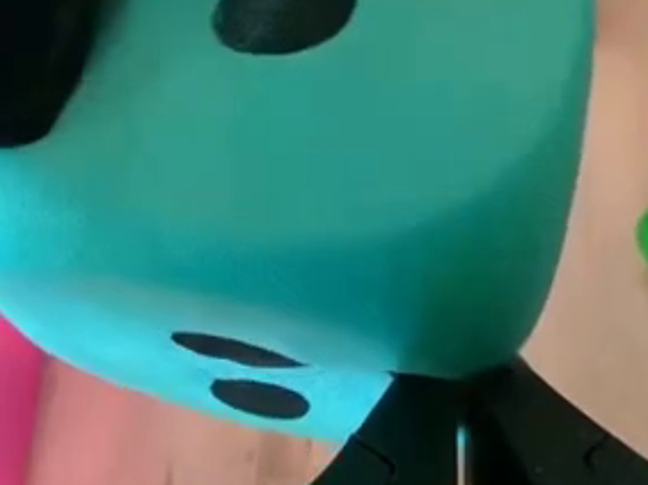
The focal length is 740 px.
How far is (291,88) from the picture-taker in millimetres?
87

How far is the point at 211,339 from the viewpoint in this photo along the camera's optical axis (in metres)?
0.097

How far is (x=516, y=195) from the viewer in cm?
8.2

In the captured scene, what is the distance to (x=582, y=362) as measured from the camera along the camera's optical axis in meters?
0.229

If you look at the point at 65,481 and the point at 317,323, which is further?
the point at 65,481

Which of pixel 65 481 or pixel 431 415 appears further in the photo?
pixel 65 481

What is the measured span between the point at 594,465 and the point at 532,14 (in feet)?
0.169

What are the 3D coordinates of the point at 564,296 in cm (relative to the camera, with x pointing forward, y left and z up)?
(24.7, -8.2, -1.8)

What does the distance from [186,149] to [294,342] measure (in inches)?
1.04

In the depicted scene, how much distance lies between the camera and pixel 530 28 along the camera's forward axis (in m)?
0.085

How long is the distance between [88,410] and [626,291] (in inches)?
8.42

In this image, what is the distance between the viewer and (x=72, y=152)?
0.291 feet

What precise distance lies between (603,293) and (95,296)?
19.2 centimetres

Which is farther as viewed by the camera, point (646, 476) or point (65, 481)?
point (65, 481)

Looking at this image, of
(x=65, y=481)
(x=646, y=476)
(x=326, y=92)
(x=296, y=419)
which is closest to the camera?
(x=646, y=476)

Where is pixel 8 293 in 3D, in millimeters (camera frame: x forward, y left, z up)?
(96, 39, -6)

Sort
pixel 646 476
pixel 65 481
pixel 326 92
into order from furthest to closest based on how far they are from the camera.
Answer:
pixel 65 481 > pixel 326 92 > pixel 646 476

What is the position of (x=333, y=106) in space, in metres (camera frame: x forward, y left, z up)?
(0.085, -0.001, 0.016)

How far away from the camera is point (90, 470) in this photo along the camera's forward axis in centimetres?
28.8

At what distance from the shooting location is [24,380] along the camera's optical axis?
0.321m

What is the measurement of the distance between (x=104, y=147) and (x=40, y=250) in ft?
0.046

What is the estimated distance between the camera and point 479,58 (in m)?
0.085
